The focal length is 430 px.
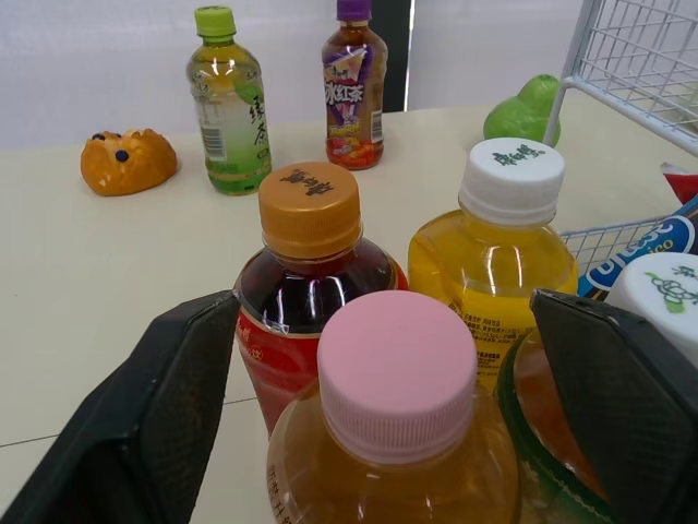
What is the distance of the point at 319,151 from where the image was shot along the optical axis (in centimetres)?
49.4

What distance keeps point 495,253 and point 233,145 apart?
1.022 ft

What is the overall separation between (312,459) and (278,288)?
0.056 m

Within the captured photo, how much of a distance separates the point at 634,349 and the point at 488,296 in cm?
7.1

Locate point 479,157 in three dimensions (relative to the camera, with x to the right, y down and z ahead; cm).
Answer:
(4.0, -3.2, 13.3)

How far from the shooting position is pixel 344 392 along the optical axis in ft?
0.233

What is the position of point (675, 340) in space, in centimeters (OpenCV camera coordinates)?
(6.1, 1.5, 7.9)

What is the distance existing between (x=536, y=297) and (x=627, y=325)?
0.092ft

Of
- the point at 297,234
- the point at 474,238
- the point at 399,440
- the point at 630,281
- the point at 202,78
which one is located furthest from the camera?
the point at 202,78

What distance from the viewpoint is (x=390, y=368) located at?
0.244ft

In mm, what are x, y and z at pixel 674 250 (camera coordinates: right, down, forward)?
(154, -5, 202)

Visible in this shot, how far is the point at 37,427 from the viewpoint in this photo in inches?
9.21

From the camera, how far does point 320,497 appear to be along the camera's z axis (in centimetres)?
8.8

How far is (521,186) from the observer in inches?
4.91

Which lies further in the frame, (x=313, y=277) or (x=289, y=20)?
(x=289, y=20)

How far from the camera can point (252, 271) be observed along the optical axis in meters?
0.146

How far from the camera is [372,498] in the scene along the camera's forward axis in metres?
0.083

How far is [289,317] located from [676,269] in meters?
0.099

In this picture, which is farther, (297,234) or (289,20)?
(289,20)

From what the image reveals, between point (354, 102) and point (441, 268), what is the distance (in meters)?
0.304

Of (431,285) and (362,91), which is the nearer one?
(431,285)

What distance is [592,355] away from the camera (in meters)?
0.079

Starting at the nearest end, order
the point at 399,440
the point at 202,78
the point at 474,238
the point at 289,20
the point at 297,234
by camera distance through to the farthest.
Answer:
the point at 399,440 < the point at 297,234 < the point at 474,238 < the point at 202,78 < the point at 289,20
